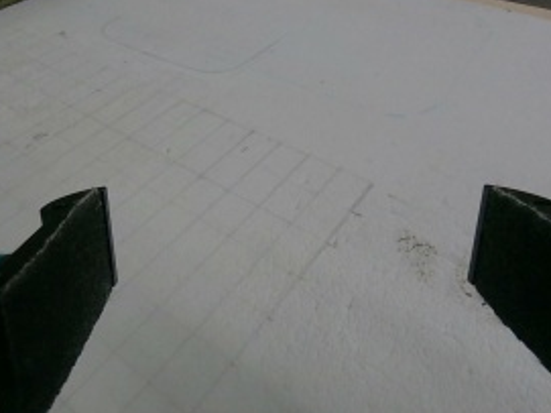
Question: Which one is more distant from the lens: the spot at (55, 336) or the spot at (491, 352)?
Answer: the spot at (491, 352)

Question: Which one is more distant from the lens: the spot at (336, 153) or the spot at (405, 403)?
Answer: the spot at (336, 153)

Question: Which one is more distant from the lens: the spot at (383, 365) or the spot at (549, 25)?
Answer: the spot at (549, 25)

